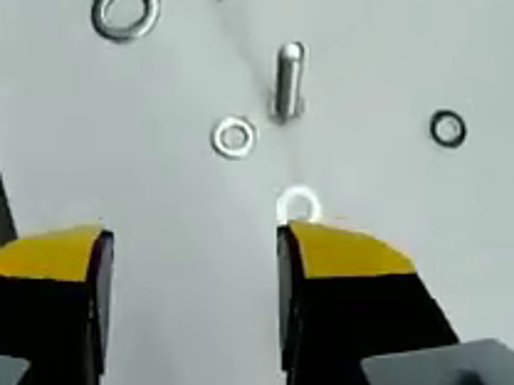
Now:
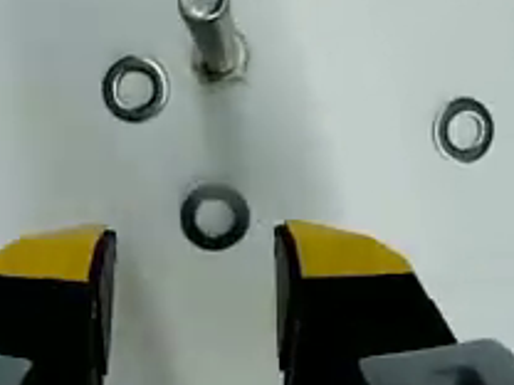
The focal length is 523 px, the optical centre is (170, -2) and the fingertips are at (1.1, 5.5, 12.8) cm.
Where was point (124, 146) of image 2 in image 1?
[232, 176]
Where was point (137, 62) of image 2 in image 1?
[232, 119]
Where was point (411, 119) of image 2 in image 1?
[410, 129]
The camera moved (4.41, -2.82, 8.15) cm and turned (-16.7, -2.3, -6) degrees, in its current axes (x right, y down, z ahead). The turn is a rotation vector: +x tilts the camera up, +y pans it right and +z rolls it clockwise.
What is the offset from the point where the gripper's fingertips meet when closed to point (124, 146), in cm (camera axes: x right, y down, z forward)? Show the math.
Match in image 1: (232, 176)
Lens distortion: small
With the camera's turn undone = (232, 176) rotated by (16.7, 2.3, 6) degrees = (239, 24)
Disparity in y = 24 - 146 = -122 px
Pixels from centre = 24 - (-2) = 26 px
Depth = (focal length * move down - pixels from centre * move ahead) / disparity = (523 * (-2.82) - 26 * 8.15) / (-122) = (-1474.86 - 211.9) / (-122) = -1686.76 / (-122) = 13.8 cm
Right of the camera ≈ -1.2 cm
Down from the camera ≈ 4.1 cm
From the fingertips = (right, down, depth) - fingertips = (-1.2, 4.1, 13.8) - (1.1, 5.5, 12.8) = (-2.3, -1.4, 1.0) cm
Between the fingers? maybe
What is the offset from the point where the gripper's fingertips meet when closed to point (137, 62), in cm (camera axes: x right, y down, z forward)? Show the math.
Match in image 1: (232, 119)
Lens distortion: small
With the camera's turn undone = (232, 119) rotated by (16.7, 2.3, 6) degrees = (247, -28)
Disparity in x = 247 - 137 = 110 px
Pixels from centre = 247 - 170 = 77 px
Depth = (focal length * move right - pixels from centre * move ahead) / disparity = (523 * 4.41 - 77 * 8.15) / 110 = (2306.43 - 627.55) / 110 = 1678.88 / 110 = 15.3 cm
Right of the camera = (x - centre x) * depth / focal length = (137 - 170) * 15.3 / 523 = -1.0 cm
Down from the camera = (y - centre y) * depth / focal length = (62 - (-2)) * 15.3 / 523 = 1.9 cm
From the fingertips = (right, down, depth) - fingertips = (-1.0, 1.9, 15.3) - (1.1, 5.5, 12.8) = (-2.1, -3.6, 2.5) cm
Between the fingers? no
